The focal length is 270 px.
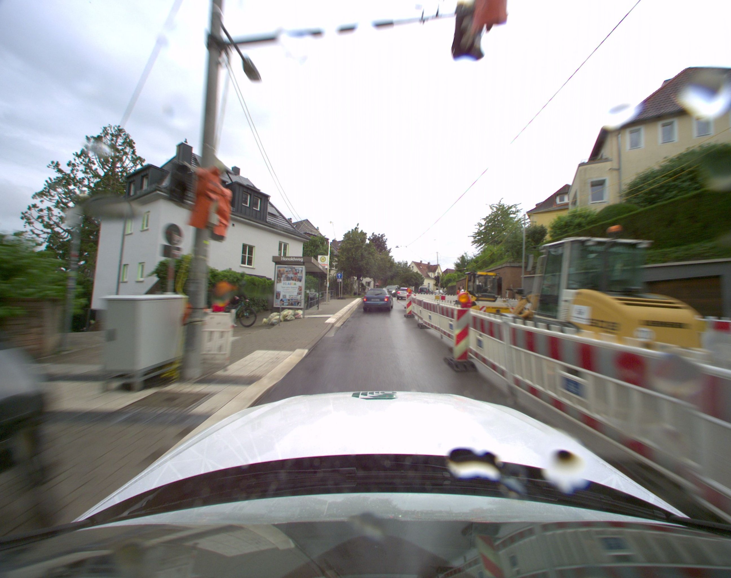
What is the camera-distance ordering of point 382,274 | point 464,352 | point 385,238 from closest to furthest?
point 464,352, point 382,274, point 385,238

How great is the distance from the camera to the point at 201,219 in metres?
4.26

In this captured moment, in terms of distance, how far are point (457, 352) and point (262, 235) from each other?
19.2m

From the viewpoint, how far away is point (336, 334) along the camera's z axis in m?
9.07

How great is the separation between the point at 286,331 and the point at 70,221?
5800mm

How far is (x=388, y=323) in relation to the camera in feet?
37.5

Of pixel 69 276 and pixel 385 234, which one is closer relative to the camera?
pixel 69 276

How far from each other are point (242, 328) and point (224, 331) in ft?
18.3

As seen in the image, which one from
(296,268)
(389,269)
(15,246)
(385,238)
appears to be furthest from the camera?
(385,238)

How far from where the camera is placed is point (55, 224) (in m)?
37.0

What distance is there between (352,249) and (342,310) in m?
17.2

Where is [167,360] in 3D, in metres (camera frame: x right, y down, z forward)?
(-3.29, 1.17, 4.42)

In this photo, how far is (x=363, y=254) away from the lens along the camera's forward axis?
3189cm

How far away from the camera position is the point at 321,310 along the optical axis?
49.5 feet

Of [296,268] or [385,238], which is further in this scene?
[385,238]

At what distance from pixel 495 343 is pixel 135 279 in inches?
774

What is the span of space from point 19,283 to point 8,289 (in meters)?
0.70

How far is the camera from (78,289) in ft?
20.7

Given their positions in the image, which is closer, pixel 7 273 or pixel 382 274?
pixel 7 273

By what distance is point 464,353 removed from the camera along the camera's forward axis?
538 centimetres

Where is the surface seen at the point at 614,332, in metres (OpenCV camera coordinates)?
(3.64, 0.67, 4.08)

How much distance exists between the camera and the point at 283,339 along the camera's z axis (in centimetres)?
771

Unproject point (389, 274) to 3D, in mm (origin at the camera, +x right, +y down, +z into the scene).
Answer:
(3697, -2500, 53020)
